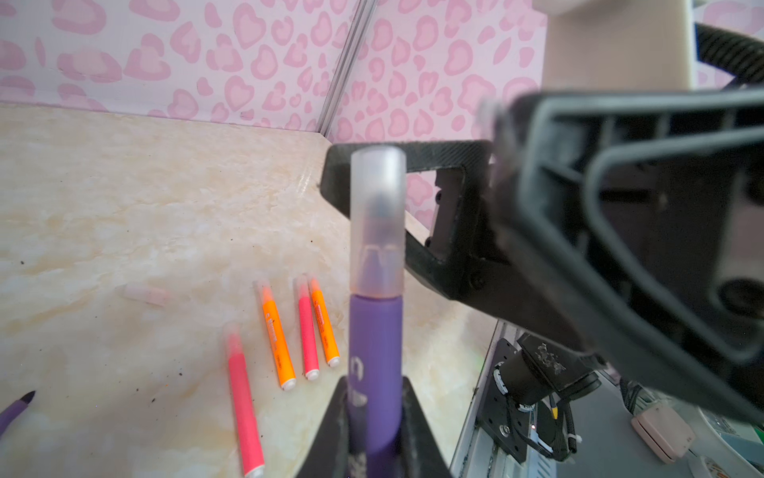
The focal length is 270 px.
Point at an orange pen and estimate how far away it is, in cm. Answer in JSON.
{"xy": [285, 369], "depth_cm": 27.9}
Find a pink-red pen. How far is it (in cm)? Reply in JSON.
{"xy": [253, 462], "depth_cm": 21.6}
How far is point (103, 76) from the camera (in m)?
0.45
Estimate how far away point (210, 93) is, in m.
0.59
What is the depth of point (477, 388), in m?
0.40
